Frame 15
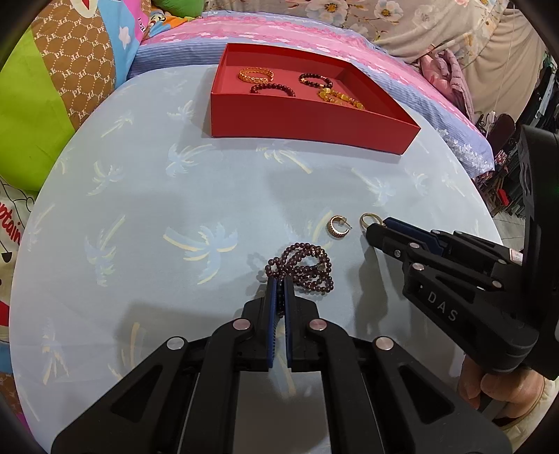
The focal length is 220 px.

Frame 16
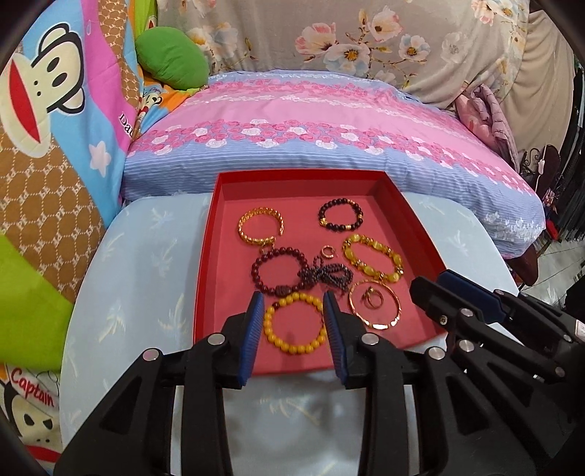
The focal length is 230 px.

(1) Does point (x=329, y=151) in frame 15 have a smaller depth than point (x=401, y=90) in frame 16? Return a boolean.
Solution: True
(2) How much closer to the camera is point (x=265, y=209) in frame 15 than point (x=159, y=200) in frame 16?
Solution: 15.1 cm.
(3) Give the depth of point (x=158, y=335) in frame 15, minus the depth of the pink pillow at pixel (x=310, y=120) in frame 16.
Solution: -35.2 cm.
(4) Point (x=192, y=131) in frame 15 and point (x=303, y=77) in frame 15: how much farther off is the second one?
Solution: 12.2 cm.
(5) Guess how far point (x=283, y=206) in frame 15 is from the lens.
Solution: 16.4 cm.
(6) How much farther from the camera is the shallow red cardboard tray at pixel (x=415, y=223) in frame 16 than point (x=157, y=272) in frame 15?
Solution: 12.3 cm.
